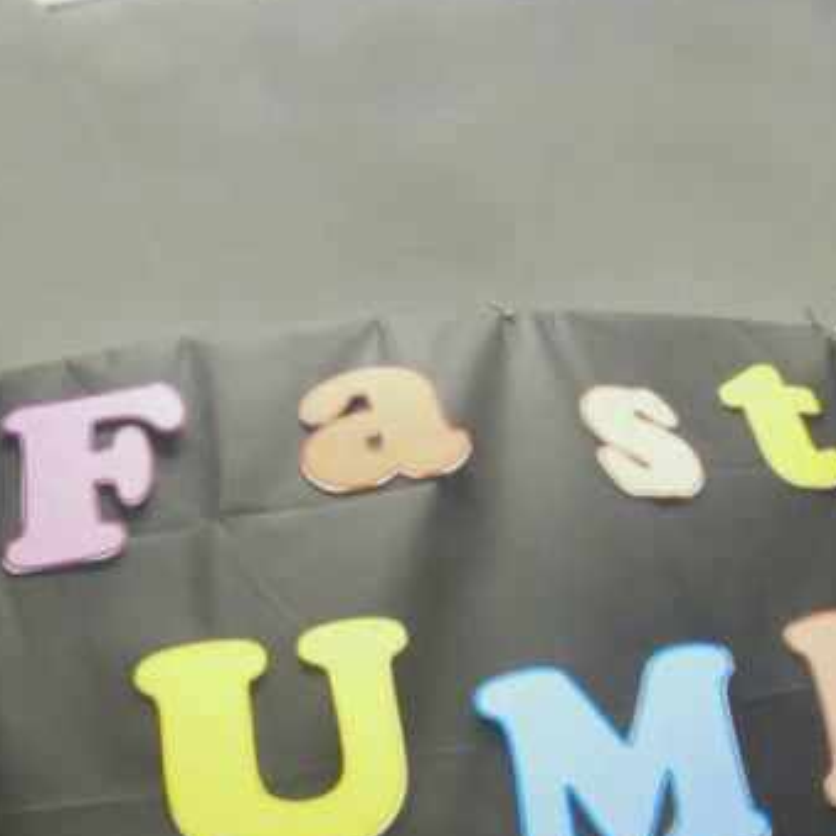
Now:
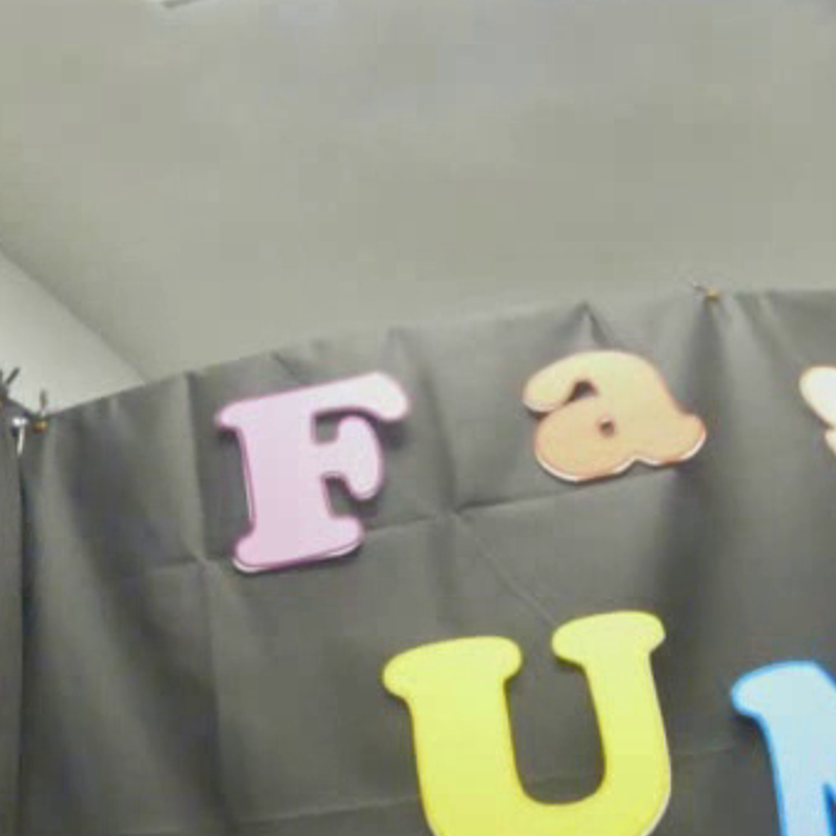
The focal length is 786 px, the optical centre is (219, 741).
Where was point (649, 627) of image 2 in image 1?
[393, 633]
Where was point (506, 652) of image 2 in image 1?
[253, 654]
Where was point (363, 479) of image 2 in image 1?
[133, 486]
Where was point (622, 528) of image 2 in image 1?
[378, 538]
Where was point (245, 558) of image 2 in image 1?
[13, 560]
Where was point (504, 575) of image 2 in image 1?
[258, 581]
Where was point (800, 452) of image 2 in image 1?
[571, 468]
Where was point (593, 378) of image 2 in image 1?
[369, 393]
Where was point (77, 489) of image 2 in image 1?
out of view
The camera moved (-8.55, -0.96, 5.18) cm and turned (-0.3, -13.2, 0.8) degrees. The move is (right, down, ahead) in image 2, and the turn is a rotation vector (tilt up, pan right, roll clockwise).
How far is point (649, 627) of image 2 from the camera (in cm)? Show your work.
Same point in image 1: (393, 633)
Lens distortion: too large to triangulate
Estimated depth: about 83.4 cm
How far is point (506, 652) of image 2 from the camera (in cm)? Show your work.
Same point in image 1: (253, 654)
Lens distortion: too large to triangulate
Estimated depth: about 90.3 cm
